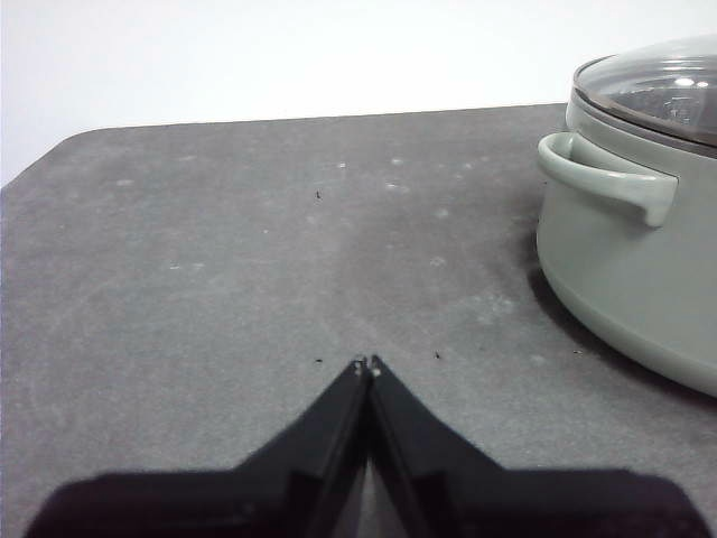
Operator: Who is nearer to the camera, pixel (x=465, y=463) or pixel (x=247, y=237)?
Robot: Pixel (x=465, y=463)
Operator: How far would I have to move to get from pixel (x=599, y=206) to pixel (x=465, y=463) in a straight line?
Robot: Roughly 21.8 cm
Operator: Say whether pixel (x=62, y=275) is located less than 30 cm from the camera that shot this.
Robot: No
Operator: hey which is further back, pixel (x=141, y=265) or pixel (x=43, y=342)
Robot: Pixel (x=141, y=265)
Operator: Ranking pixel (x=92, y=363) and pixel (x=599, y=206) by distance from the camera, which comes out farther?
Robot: Pixel (x=92, y=363)
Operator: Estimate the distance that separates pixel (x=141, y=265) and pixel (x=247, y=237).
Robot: Roughly 8.7 cm
